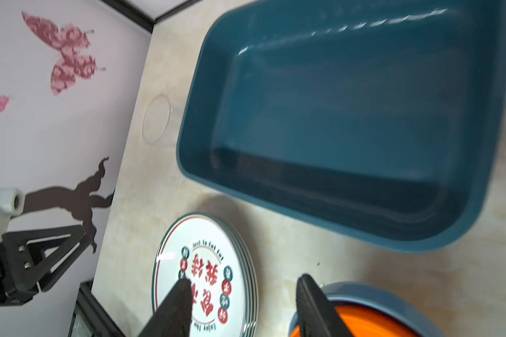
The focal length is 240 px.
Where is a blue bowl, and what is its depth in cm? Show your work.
Location: (342, 118)
Edges: (203, 42), (502, 111)
Apparent span = sqrt((502 - 203)**2 + (111 - 42)**2) = 307 px
Real span ~ 35.2 cm
Distance = focal length * real span / apparent span = 240 * 35.2 / 307 = 27.5 cm
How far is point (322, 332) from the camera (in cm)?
6.7
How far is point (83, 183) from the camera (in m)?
0.66
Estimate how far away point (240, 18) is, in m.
0.36
